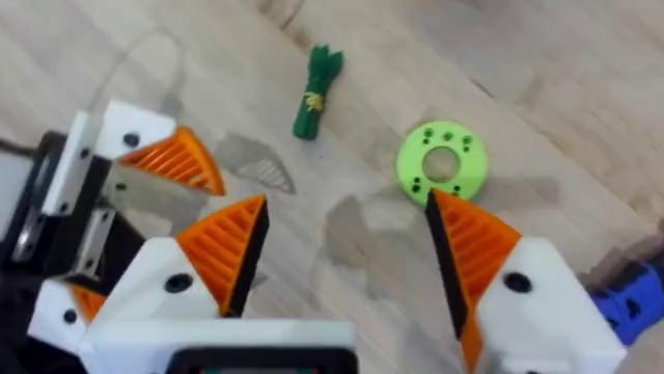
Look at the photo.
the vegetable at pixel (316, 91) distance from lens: 15.9 inches.
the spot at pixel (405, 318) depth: 16.1 inches.
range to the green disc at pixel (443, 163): 15.7 inches.
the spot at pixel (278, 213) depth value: 17.0 inches.
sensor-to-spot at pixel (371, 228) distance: 16.3 inches.
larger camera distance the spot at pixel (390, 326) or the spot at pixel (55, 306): The spot at pixel (390, 326).
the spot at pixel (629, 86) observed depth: 14.7 inches.
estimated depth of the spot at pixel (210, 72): 17.5 inches.
